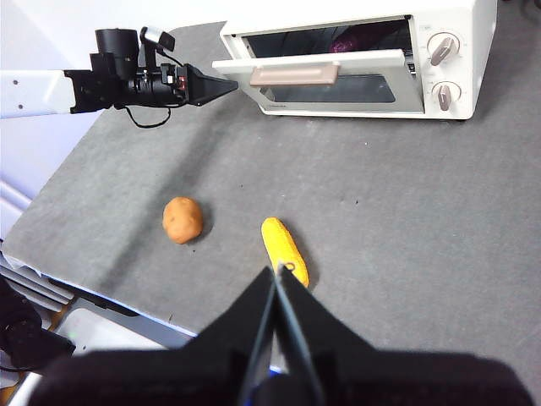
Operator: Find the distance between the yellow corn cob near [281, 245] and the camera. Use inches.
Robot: around 21.0in
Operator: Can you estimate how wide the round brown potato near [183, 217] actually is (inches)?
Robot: around 2.5in
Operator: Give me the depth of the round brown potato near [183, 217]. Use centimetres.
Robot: around 61.6cm
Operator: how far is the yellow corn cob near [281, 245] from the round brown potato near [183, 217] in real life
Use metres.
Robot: around 0.182m
